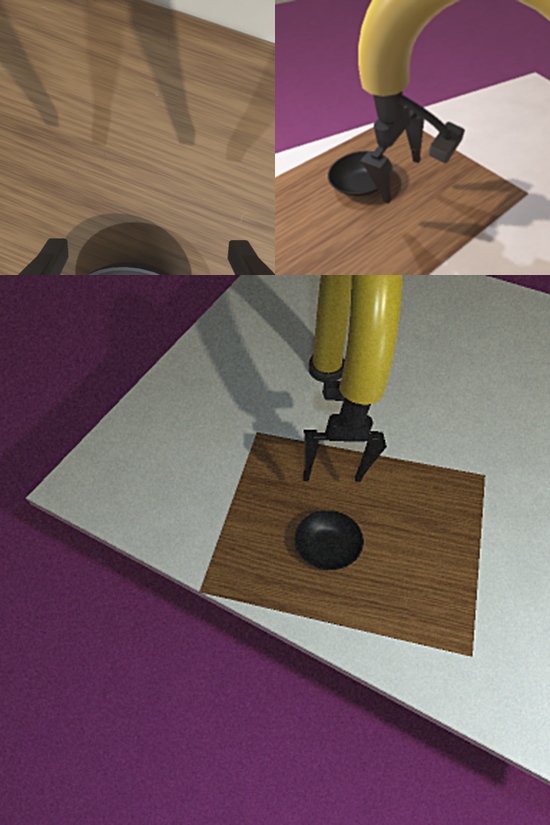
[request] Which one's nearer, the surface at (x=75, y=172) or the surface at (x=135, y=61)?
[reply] surface at (x=135, y=61)
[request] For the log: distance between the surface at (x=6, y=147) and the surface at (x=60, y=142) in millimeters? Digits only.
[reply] 53
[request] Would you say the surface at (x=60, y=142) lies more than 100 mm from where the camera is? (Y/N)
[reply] Y.
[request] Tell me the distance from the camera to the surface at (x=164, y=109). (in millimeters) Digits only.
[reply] 185
